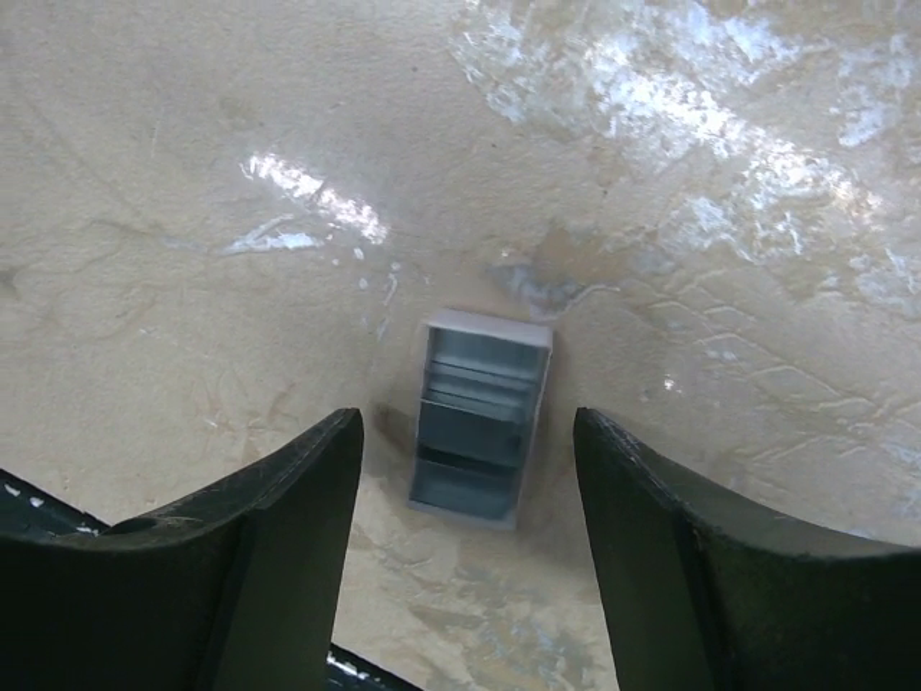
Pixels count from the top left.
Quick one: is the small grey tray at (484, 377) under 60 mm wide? yep
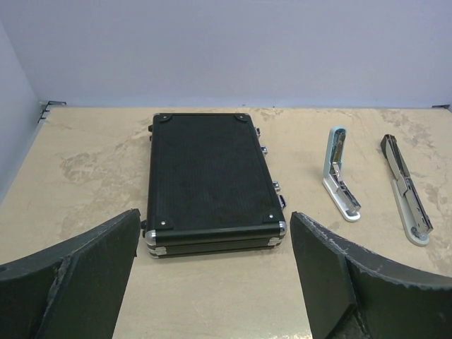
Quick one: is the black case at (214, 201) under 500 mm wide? yep
